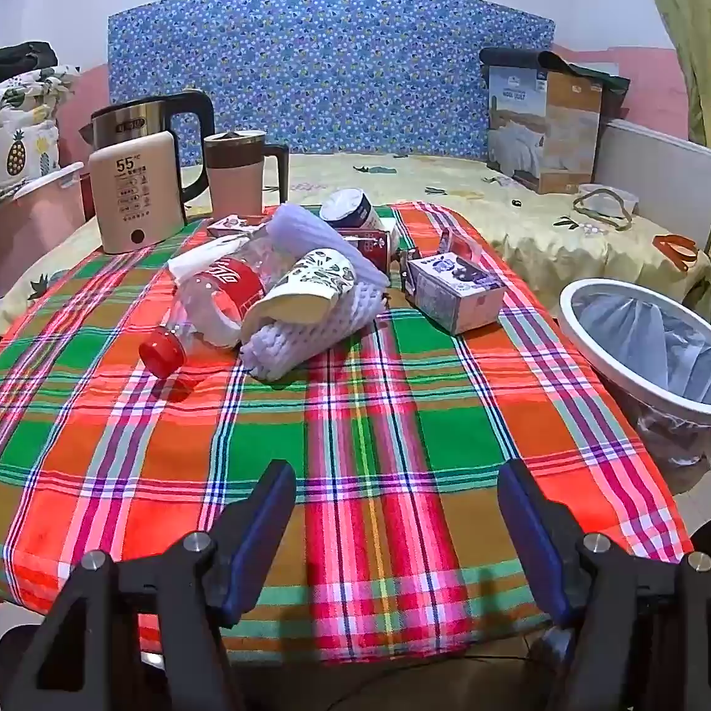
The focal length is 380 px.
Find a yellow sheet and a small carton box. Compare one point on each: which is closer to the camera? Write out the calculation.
Yellow sheet: pixel (525, 213), depth ≈ 91.0 cm
Small carton box: pixel (453, 290), depth ≈ 28.0 cm
Depths: 28.0 < 91.0
Answer: small carton box
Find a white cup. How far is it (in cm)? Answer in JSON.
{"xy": [348, 206], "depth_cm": 34.3}
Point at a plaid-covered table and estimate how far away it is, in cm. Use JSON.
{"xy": [339, 448], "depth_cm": 20.2}
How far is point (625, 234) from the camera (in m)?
0.876
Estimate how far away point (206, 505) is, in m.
0.164
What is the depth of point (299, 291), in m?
0.220
